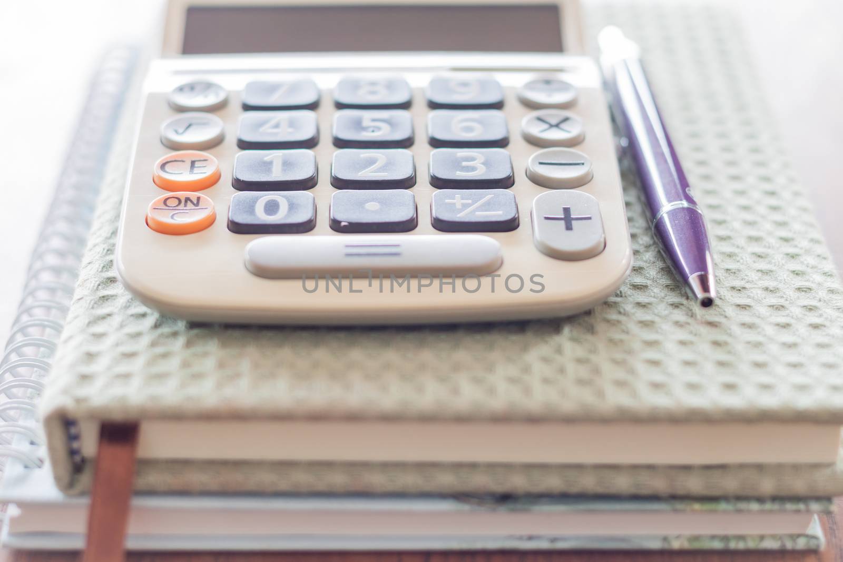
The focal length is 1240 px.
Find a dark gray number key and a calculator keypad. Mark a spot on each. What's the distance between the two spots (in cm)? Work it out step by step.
Dark gray number key: at (272, 212), depth ≈ 28.0 cm
Calculator keypad: at (383, 159), depth ≈ 29.5 cm
Gap across the image ≈ 2.8 cm
Depth gap = 29.5 - 28.0 = 1.5 cm
Distance = sqrt(gap across the image^2 + depth gap^2) = sqrt(2.8^2 + 1.5^2) = 3.2 cm
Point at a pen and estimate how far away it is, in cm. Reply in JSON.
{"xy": [658, 168], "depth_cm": 30.7}
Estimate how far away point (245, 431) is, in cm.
25.9
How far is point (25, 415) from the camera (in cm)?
28.0
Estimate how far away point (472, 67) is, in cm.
33.0
